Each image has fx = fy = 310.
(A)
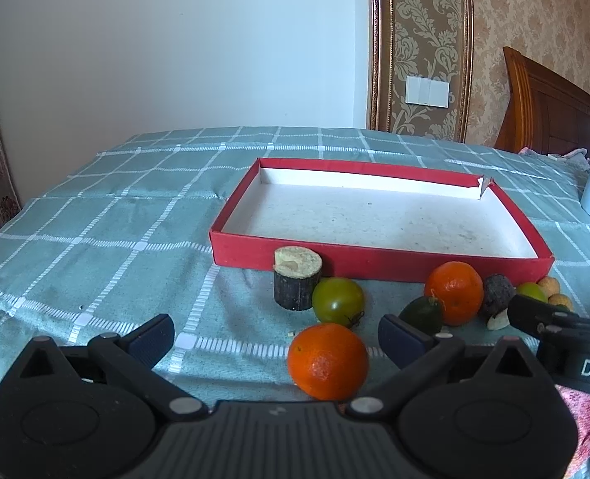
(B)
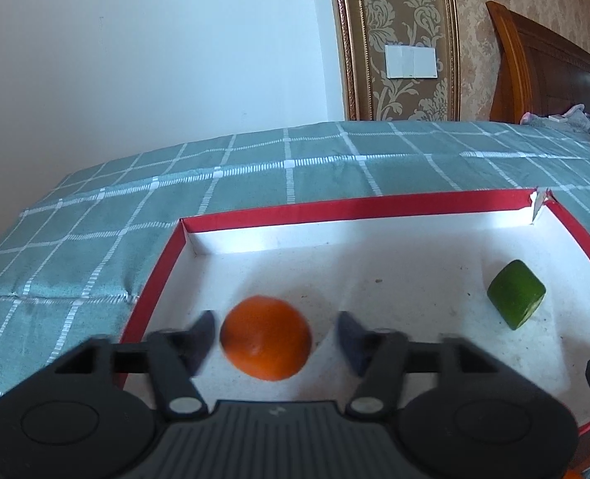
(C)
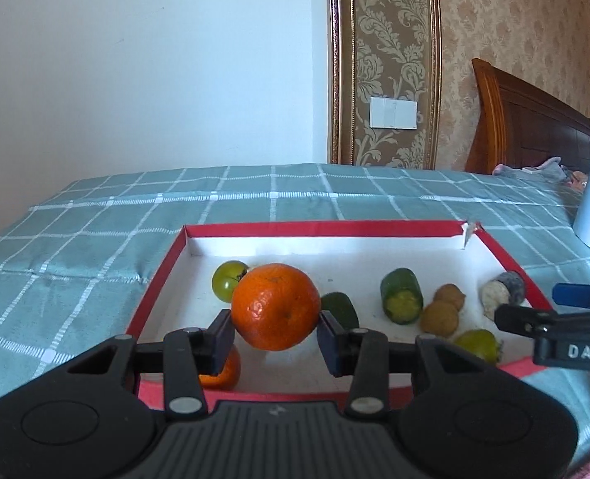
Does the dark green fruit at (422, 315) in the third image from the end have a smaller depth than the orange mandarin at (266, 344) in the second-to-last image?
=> no
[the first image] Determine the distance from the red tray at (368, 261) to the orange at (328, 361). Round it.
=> about 10 cm
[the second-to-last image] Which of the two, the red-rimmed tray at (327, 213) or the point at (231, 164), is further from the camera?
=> the point at (231, 164)
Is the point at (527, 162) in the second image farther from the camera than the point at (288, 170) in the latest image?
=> no
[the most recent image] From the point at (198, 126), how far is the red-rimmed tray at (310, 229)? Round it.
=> about 59 cm
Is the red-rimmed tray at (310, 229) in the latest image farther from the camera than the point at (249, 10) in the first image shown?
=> no
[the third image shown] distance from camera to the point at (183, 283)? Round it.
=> about 26 cm
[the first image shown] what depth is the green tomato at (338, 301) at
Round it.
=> about 19 cm
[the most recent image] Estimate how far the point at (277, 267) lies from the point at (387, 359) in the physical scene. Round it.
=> about 7 cm
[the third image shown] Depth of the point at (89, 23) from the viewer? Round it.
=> about 51 cm
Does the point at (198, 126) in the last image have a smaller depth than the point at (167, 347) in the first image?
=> no
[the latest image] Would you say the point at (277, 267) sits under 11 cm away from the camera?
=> no
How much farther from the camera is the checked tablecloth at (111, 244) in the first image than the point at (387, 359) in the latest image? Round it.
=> 19 cm
